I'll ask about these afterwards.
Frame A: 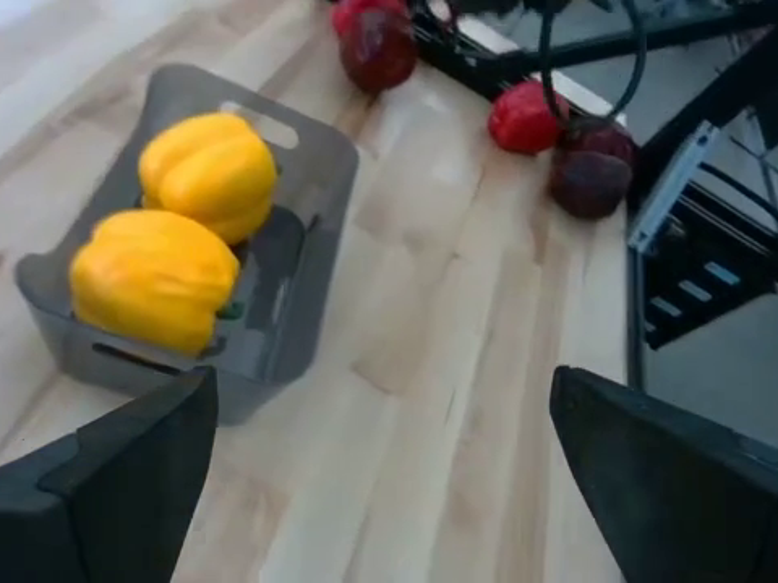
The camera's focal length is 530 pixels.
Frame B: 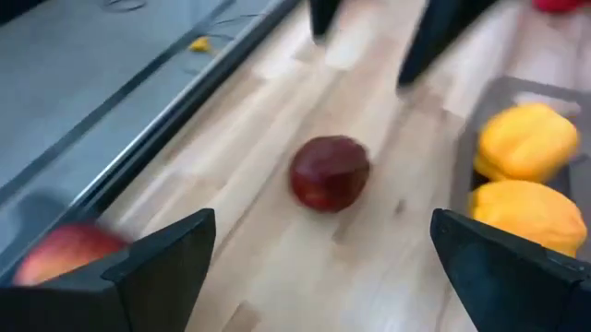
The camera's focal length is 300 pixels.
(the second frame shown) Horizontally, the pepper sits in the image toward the right.
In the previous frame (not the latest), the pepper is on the left.
